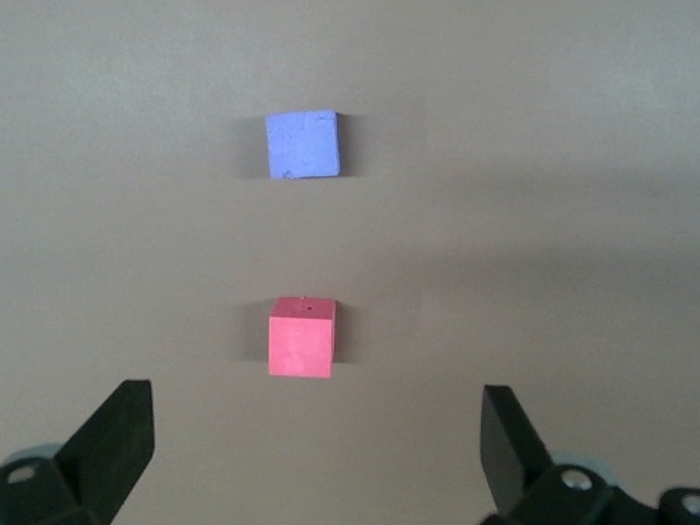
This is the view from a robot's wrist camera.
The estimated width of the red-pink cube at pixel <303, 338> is 0.063 metres.
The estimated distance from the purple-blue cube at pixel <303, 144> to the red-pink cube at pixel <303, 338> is 0.183 metres.
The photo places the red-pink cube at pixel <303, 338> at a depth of 0.532 metres.
